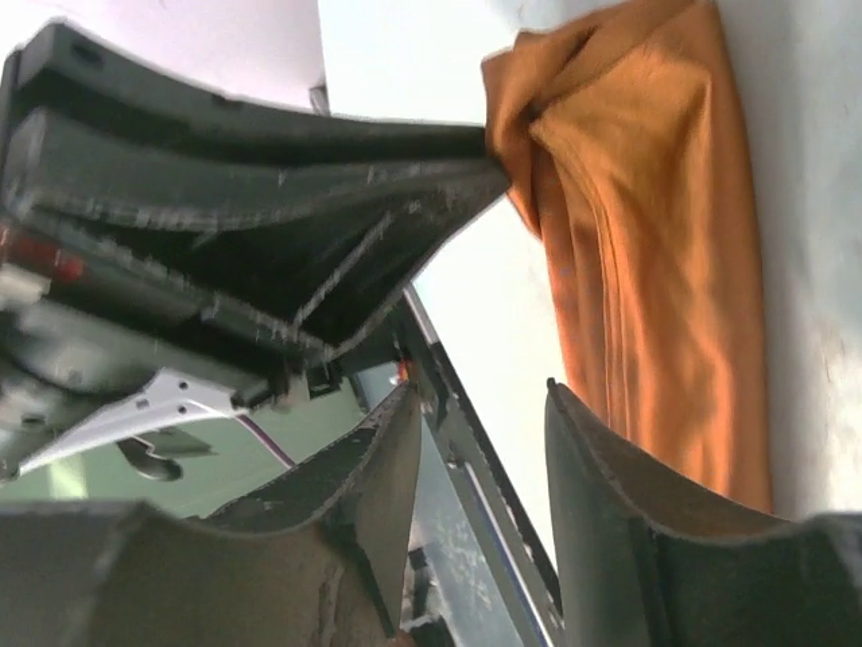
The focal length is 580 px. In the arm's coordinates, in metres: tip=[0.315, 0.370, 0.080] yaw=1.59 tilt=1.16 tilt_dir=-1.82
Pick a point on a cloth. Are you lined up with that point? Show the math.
Cloth: pixel (616, 127)
Where the gripper would land, going straight down: (644, 339)
Gap right in the image ≈ -0.022 m
Gap up in the image ≈ 0.054 m
Image right, in the arm's axes = (cos(yaw), sin(yaw)) = (cos(1.59), sin(1.59)) = (-0.019, 1.000)
Image up, in the arm's axes = (-sin(yaw), cos(yaw)) = (-1.000, -0.019)
Move = gap right · image right + gap up · image up = -0.022 · (-0.019, 1.000) + 0.054 · (-1.000, -0.019) = (-0.054, -0.023) m
Target = tip + move = (0.315, 0.370) + (-0.054, -0.023) = (0.261, 0.347) m
Length of the move = √((-0.054)² + (-0.023)²) = 0.059 m
Lined up (within 0.02 m)? 0.059 ≥ 0.02, so no
